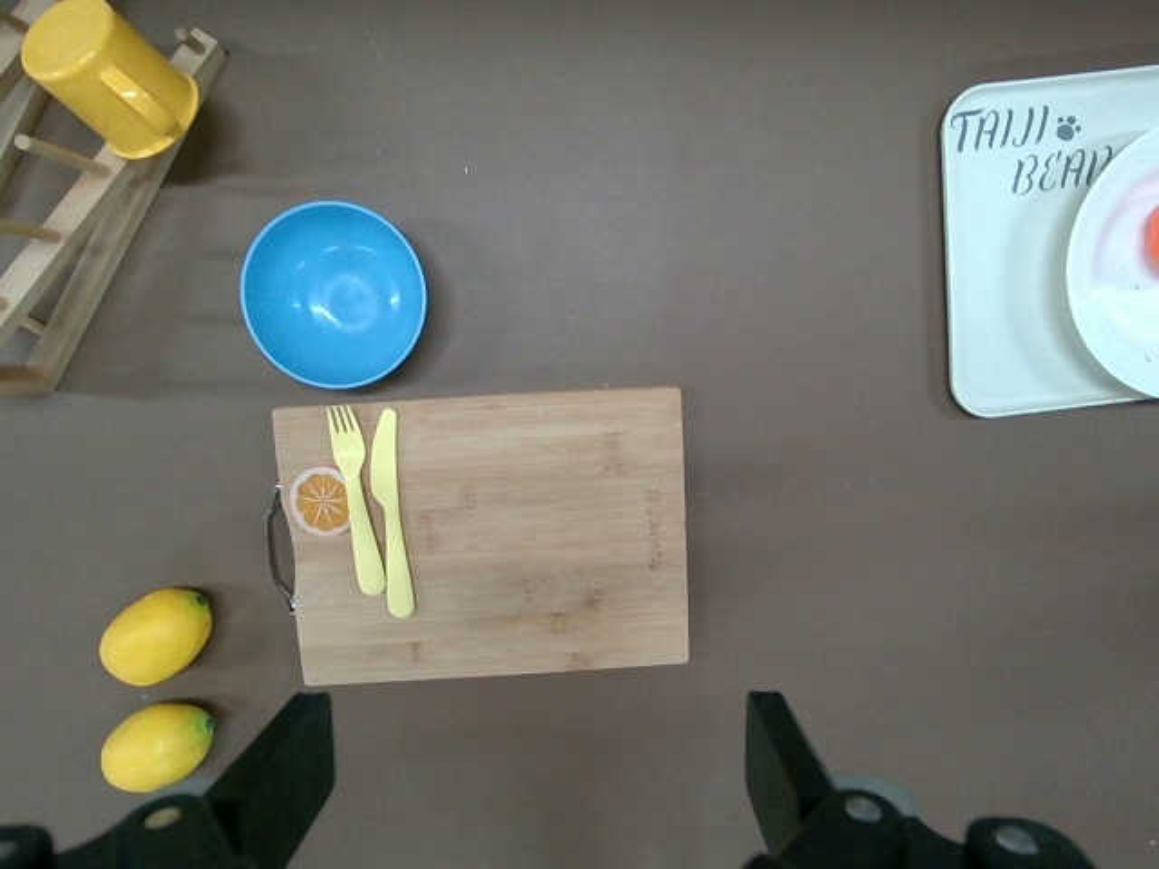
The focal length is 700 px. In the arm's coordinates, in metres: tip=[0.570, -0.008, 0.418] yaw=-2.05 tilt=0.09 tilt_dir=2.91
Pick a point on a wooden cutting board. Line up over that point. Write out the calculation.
Wooden cutting board: at (545, 496)
Spot straight below the gripper: (561, 432)
Error right in the picture ≈ -0.014 m
Error up in the picture ≈ -0.053 m
Picture right, in the arm's axes = (cos(yaw), sin(yaw)) = (cos(-2.05), sin(-2.05)) = (-0.461, -0.887)
Picture up, in the arm's axes = (-sin(yaw), cos(yaw)) = (0.887, -0.461)
Move = error right * picture right + error up * picture up = -0.014 * (-0.461, -0.887) + (-0.053) * (0.887, -0.461) = (-0.041, 0.037) m
Target = tip + move = (0.570, -0.008) + (-0.041, 0.037) = (0.529, 0.029) m
Distance to move = sqrt((-0.041)^2 + 0.037^2) = 0.055 m
Lined up to begin with (within 0.02 m)? 0.055 >= 0.02, so no
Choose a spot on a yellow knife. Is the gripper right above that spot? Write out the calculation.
Yellow knife: at (384, 453)
Spot straight below the gripper: (561, 432)
Error right in the picture ≈ -0.142 m
Error up in the picture ≈ -0.013 m
Picture right, in the arm's axes = (cos(yaw), sin(yaw)) = (cos(-2.05), sin(-2.05)) = (-0.461, -0.887)
Picture up, in the arm's axes = (-sin(yaw), cos(yaw)) = (0.887, -0.461)
Move = error right * picture right + error up * picture up = -0.142 * (-0.461, -0.887) + (-0.013) * (0.887, -0.461) = (0.054, 0.132) m
Target = tip + move = (0.570, -0.008) + (0.054, 0.132) = (0.624, 0.124) m
Distance to move = sqrt(0.054^2 + 0.132^2) = 0.143 m
Lined up (within 0.02 m)? 0.143 >= 0.02, so no
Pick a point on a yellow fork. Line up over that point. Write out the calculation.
Yellow fork: at (348, 444)
Spot straight below the gripper: (561, 432)
Error right in the picture ≈ -0.170 m
Error up in the picture ≈ -0.004 m
Picture right, in the arm's axes = (cos(yaw), sin(yaw)) = (cos(-2.05), sin(-2.05)) = (-0.461, -0.887)
Picture up, in the arm's axes = (-sin(yaw), cos(yaw)) = (0.887, -0.461)
Move = error right * picture right + error up * picture up = -0.170 * (-0.461, -0.887) + (-0.004) * (0.887, -0.461) = (0.075, 0.153) m
Target = tip + move = (0.570, -0.008) + (0.075, 0.153) = (0.645, 0.145) m
Distance to move = sqrt(0.075^2 + 0.153^2) = 0.170 m
Lined up to begin with (within 0.02 m)? 0.170 >= 0.02, so no
